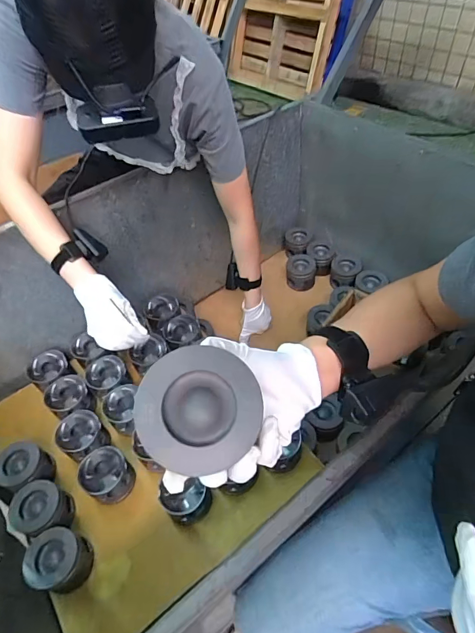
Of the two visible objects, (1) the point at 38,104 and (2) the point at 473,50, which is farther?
(2) the point at 473,50

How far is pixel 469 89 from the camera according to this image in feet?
7.135

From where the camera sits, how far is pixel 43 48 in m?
0.479

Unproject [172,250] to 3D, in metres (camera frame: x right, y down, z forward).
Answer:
(-0.173, -0.176, 1.020)

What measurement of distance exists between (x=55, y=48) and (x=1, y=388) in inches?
30.07

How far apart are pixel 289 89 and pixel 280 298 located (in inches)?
79.54

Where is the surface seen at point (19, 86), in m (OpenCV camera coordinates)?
(-0.363, -0.384, 0.647)

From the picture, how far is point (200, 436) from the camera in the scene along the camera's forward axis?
10.70 inches

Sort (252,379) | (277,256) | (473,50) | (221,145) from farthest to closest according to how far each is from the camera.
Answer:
(473,50), (277,256), (221,145), (252,379)

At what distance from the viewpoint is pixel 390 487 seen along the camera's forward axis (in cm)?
47.2

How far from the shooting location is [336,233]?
1.159 meters

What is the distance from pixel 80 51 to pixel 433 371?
576mm

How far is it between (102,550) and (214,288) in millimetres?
732

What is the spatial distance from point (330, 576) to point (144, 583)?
366 millimetres

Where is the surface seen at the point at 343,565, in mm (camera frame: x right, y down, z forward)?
(125, 294, 442)

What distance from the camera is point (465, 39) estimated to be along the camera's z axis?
2.137 m

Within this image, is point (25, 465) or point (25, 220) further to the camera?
point (25, 465)

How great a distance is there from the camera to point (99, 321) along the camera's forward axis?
694 mm

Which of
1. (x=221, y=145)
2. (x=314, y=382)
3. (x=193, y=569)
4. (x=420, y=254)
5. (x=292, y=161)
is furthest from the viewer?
(x=292, y=161)

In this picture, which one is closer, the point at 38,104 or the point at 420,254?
the point at 38,104

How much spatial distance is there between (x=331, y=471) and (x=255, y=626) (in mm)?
225

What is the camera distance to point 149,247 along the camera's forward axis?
0.963m

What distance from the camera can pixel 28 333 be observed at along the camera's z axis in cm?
89.6
